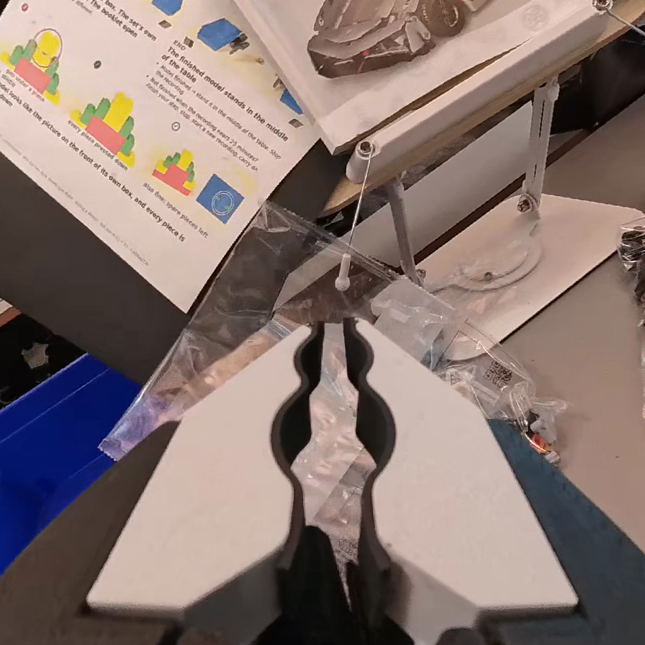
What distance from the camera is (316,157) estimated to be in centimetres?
36.4

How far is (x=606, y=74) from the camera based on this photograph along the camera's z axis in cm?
59.0

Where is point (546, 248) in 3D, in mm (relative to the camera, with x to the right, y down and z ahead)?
(210, -66, 466)

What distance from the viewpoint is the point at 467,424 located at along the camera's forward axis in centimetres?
9.2

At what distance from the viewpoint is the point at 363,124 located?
343 mm

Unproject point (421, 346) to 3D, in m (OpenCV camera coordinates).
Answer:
(0.067, 0.019, 0.334)

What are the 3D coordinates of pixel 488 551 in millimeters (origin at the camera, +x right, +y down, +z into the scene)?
(24, 33, 66)

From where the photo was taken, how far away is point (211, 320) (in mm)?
344

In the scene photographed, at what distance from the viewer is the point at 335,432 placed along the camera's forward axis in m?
0.30

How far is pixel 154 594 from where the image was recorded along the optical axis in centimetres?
6.1

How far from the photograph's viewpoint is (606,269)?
0.41m

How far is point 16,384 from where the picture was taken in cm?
169.5
